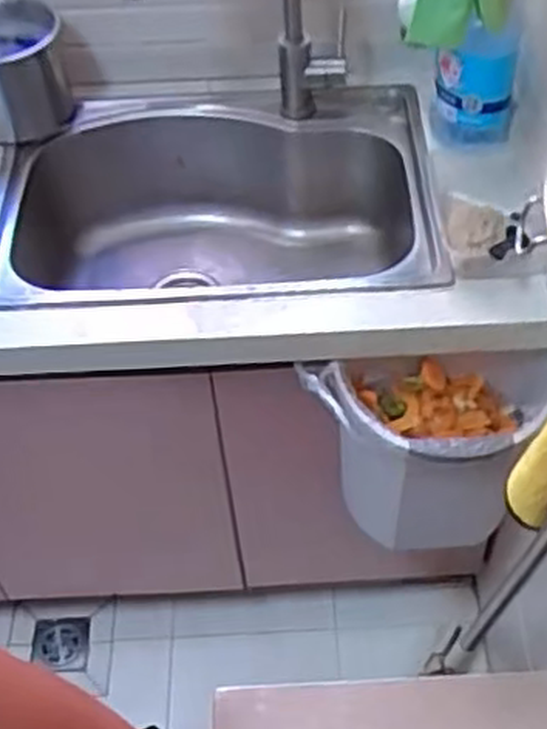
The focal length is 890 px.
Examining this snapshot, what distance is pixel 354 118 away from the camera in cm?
127.6

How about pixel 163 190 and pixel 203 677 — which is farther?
pixel 203 677

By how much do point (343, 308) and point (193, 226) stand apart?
44.0 centimetres

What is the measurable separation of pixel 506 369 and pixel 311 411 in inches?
12.26

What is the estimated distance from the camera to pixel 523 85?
115.6 cm

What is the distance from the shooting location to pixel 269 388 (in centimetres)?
127.0

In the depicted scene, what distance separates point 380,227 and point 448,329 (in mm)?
380

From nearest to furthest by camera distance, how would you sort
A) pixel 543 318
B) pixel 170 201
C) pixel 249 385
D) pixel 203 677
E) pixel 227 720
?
pixel 227 720 → pixel 543 318 → pixel 249 385 → pixel 170 201 → pixel 203 677

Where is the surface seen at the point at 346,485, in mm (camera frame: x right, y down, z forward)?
(96, 160, 1152)

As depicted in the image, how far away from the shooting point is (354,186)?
1.332 metres

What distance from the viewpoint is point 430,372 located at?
3.548 ft

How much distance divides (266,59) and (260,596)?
916 millimetres

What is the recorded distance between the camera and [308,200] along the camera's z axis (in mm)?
1360

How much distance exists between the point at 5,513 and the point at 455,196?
84.2 centimetres

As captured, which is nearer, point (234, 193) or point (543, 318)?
point (543, 318)

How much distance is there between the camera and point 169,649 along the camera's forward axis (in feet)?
5.187

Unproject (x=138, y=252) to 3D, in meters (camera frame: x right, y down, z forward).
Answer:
(-0.206, -0.169, 1.398)

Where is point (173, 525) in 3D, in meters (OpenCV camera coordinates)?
(-0.163, 0.266, 1.451)

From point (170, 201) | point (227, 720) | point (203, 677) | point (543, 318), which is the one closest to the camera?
point (227, 720)

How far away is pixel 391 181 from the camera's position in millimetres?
1315

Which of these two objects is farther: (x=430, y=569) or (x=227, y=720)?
(x=430, y=569)

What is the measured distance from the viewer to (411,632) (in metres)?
1.543

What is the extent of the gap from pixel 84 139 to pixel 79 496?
53.9 centimetres
